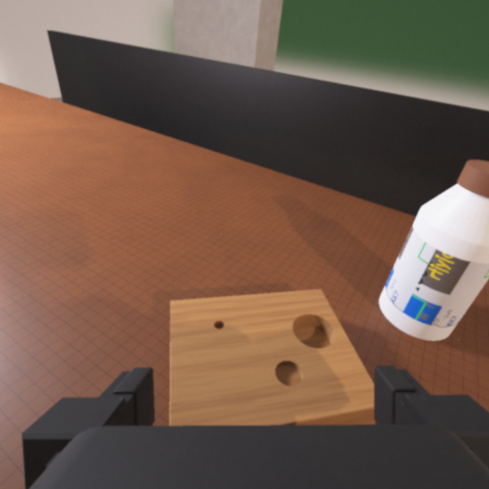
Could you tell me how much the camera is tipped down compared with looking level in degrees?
about 34 deg
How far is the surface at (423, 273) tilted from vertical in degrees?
about 0 deg
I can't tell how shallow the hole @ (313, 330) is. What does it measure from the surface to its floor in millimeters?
about 11 millimetres
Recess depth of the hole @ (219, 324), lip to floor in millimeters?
about 5 millimetres
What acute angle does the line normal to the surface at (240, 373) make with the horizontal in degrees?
about 90 deg
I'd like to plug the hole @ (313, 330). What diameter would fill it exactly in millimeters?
about 26 millimetres
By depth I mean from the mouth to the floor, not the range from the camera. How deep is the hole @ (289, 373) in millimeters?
about 4 millimetres
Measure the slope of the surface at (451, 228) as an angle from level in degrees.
about 58 deg
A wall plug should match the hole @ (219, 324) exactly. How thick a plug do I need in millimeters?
about 6 millimetres
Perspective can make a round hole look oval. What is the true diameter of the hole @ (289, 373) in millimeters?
about 15 millimetres
